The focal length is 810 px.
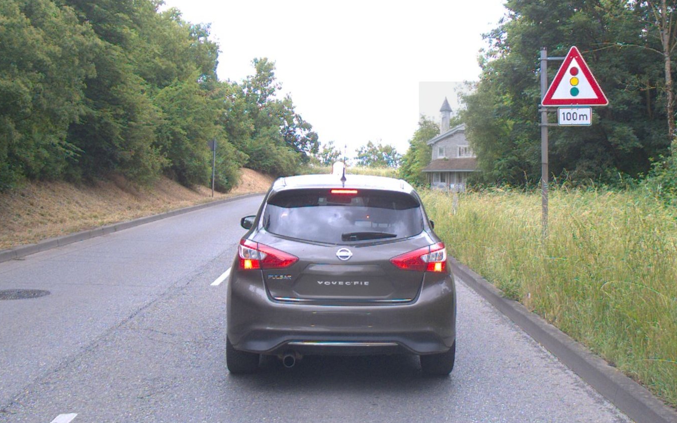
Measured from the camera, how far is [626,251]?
7.19m

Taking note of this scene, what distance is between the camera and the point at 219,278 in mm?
12075

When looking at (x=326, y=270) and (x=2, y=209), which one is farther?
(x=2, y=209)

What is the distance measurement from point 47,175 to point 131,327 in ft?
55.0

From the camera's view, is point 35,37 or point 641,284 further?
point 35,37

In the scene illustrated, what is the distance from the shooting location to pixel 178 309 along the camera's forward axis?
9415mm

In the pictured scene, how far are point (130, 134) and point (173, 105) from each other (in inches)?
158

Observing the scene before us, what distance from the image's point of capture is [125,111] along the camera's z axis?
27176 mm

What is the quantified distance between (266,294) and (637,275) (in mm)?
3088

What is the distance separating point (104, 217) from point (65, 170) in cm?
365

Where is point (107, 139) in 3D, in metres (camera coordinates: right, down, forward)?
(-7.92, -2.37, 28.12)

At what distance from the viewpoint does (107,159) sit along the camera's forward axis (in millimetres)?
27786

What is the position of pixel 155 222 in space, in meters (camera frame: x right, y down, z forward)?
(-5.18, 0.30, 23.25)

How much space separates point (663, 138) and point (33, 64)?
21.7 metres

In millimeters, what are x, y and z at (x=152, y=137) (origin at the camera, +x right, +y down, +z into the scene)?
(-6919, -2620, 30336)

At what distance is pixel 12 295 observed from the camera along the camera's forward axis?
33.2 feet

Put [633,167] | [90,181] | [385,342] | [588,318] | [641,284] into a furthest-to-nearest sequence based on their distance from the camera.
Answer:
1. [633,167]
2. [90,181]
3. [588,318]
4. [641,284]
5. [385,342]

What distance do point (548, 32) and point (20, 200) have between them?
19.4 metres

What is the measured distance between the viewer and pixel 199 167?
42.8 meters

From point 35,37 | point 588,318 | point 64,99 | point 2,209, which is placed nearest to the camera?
point 588,318

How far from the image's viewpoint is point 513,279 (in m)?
9.89

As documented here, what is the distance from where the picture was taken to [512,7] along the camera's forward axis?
34.4 m

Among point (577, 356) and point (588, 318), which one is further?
point (588, 318)
